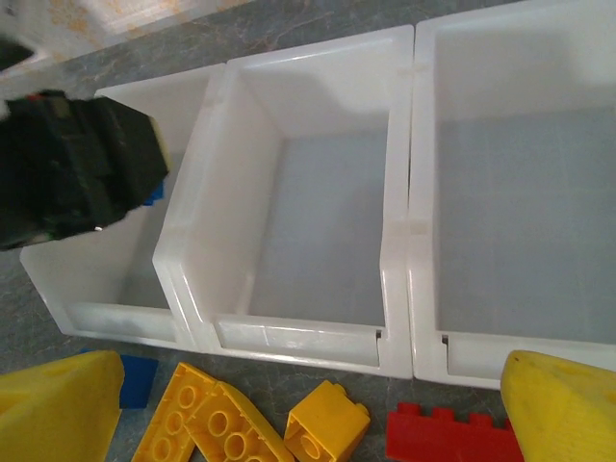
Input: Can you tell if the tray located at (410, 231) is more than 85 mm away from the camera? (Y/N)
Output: Y
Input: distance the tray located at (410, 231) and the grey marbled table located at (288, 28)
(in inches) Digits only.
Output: 11.9
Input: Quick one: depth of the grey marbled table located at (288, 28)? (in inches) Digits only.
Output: 14.7
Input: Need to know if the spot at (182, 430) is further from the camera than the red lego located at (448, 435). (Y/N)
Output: Y
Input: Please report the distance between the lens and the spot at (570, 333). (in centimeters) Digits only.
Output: 18.8
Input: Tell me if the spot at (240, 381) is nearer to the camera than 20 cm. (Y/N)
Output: N
